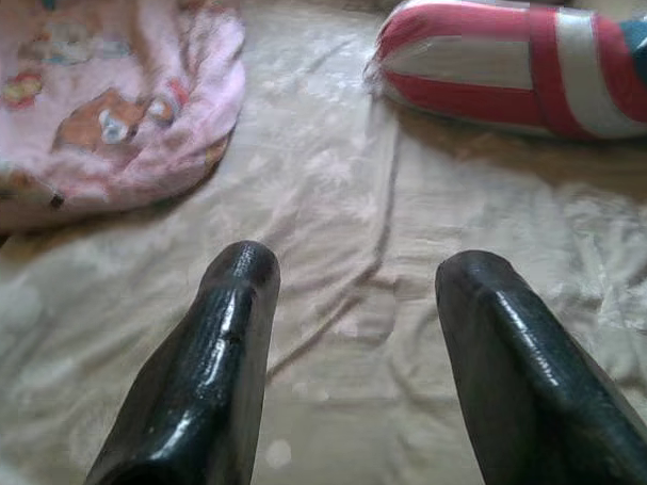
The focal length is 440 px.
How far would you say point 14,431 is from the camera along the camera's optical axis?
1.159ft

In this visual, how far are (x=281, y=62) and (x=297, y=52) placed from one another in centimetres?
7.1

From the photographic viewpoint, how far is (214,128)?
0.645m

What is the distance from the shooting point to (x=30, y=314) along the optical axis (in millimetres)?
415

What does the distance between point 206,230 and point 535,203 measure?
495mm

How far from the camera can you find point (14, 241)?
0.489 m

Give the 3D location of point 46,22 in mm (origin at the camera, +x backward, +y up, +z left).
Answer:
(-896, 459, 579)

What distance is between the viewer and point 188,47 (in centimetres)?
86.6

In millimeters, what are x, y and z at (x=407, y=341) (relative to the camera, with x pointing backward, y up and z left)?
(-457, -106, -90)

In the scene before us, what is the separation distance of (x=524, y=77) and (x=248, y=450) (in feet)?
2.559

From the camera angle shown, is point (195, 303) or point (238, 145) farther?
point (238, 145)

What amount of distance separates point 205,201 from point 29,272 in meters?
0.217

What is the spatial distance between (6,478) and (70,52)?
0.772 metres

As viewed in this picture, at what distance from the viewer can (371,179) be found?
2.170ft

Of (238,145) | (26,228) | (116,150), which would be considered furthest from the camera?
(238,145)

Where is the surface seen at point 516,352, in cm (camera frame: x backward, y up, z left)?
(-6.5, -1.7, -2.9)

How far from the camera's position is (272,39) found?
1025 mm

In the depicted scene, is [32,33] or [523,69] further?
[32,33]

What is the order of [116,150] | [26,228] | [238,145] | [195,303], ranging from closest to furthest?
[195,303] < [26,228] < [116,150] < [238,145]

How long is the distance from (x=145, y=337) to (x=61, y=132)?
39.3 cm

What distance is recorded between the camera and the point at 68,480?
33.9cm

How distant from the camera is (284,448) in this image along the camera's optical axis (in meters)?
0.369
